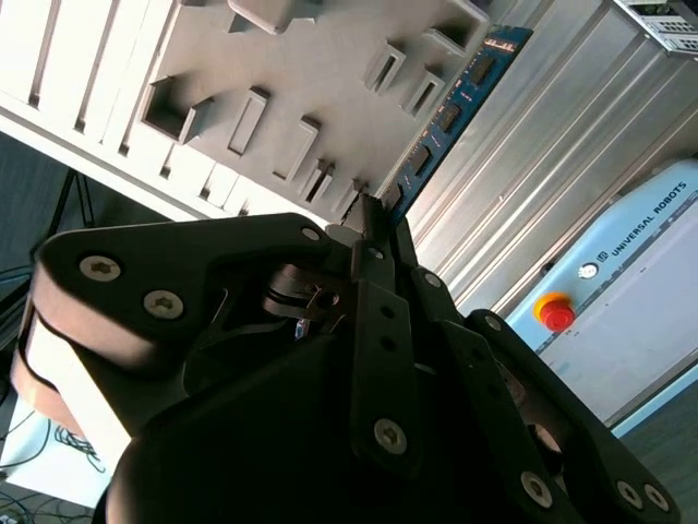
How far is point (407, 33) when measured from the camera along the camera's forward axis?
0.330 metres

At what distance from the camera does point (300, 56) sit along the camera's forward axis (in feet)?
1.111

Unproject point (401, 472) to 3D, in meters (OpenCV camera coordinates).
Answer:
(0.008, 0.032, 0.064)

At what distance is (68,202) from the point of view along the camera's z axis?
3.999 ft

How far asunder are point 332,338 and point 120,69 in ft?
1.192

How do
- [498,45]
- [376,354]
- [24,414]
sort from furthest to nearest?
[24,414] > [498,45] > [376,354]

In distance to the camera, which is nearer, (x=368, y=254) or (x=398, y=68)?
(x=368, y=254)

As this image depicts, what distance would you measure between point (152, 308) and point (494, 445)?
6.4cm

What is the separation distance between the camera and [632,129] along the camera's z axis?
36.7 centimetres

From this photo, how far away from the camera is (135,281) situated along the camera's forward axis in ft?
0.251

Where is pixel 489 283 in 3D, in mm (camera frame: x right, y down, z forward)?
(147, 26, 448)

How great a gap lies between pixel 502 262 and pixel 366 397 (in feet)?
1.289

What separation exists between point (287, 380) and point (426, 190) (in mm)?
344

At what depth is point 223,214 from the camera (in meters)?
0.418

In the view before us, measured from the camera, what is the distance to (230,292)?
10.1 centimetres

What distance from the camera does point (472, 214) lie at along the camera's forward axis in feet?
1.347

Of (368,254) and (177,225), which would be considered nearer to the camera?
(177,225)

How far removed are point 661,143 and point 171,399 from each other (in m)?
0.445

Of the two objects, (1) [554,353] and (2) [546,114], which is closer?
(2) [546,114]

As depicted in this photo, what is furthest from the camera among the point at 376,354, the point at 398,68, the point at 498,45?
the point at 398,68

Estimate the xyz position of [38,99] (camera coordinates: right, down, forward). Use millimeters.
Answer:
(-267, -137, 369)

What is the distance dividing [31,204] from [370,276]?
1.549 meters

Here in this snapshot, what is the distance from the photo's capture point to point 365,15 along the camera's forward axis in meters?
0.325
